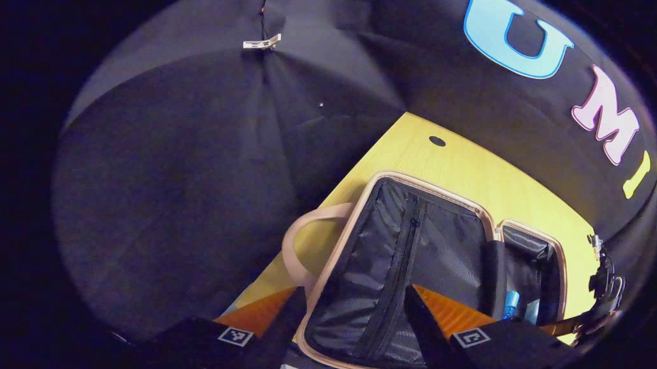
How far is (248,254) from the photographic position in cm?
62.4

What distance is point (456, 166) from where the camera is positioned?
47.6 cm

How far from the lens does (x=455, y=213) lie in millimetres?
285

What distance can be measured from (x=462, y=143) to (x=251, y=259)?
2.752 feet

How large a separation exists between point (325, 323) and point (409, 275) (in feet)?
0.380

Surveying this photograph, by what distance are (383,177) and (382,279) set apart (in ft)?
0.572

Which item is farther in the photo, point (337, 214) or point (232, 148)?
point (232, 148)

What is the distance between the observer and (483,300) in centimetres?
17.1

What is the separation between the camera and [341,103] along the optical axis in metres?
0.644

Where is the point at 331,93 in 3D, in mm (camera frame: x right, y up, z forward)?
(-2, 331, 604)

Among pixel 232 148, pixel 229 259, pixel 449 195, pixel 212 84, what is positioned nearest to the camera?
pixel 449 195

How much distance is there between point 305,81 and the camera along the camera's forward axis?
0.542m

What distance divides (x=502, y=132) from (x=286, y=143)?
2.233 feet

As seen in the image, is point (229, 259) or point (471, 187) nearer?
point (471, 187)

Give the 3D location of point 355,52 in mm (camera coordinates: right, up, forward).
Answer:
(59, 456, 500)

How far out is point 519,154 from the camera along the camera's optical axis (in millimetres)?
469

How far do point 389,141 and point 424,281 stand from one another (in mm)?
423

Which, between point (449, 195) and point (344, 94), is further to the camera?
point (344, 94)

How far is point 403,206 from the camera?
11.25 inches

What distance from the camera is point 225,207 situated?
1.673ft

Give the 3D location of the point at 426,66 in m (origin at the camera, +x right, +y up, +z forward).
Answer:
(0.255, 0.391, 0.447)

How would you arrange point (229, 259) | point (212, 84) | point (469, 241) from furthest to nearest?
1. point (229, 259)
2. point (212, 84)
3. point (469, 241)

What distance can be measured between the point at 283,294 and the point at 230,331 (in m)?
0.063
